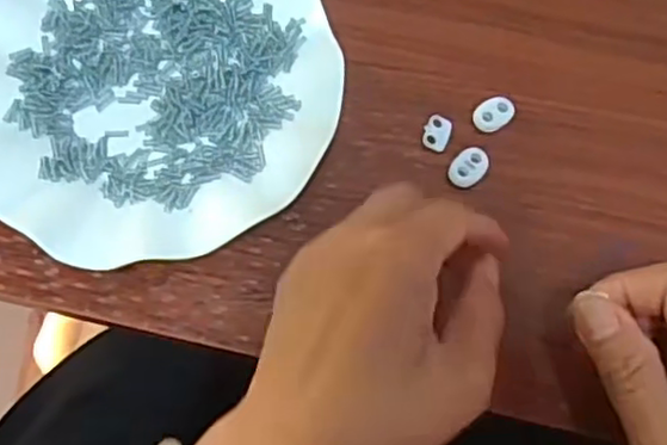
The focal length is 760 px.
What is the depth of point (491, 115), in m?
0.390
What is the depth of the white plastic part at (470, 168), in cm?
37.7
